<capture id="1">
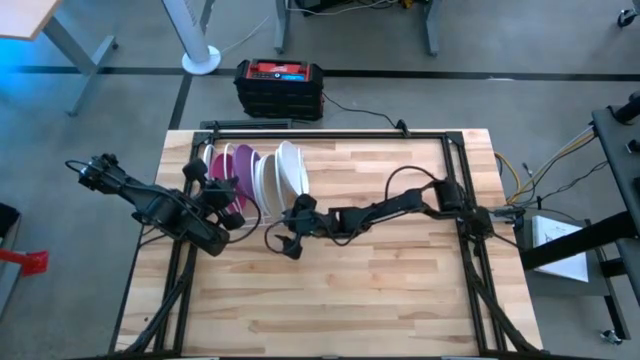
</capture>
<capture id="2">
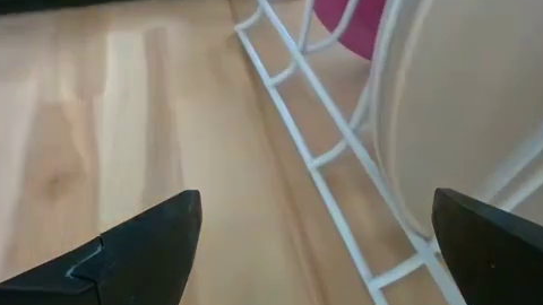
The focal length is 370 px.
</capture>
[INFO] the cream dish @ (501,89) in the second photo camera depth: 105 mm.
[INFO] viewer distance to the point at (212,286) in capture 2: 170 mm.
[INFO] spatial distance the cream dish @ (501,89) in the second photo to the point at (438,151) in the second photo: 27 mm.
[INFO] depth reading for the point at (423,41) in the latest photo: 96 mm.
